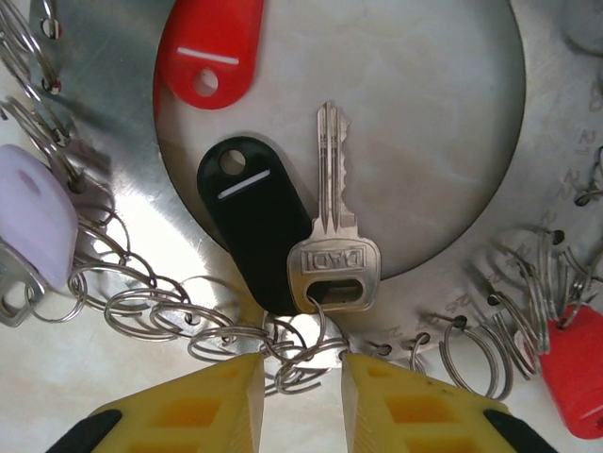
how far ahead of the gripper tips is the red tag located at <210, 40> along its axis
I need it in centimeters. 2.9
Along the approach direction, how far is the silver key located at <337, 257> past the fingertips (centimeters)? 1.5
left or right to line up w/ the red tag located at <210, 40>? left
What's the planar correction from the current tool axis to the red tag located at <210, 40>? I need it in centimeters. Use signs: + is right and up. [-2.2, 7.5]
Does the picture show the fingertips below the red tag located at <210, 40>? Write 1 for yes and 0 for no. 1
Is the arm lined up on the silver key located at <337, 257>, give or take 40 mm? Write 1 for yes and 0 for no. 1
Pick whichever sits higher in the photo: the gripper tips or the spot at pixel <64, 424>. the gripper tips
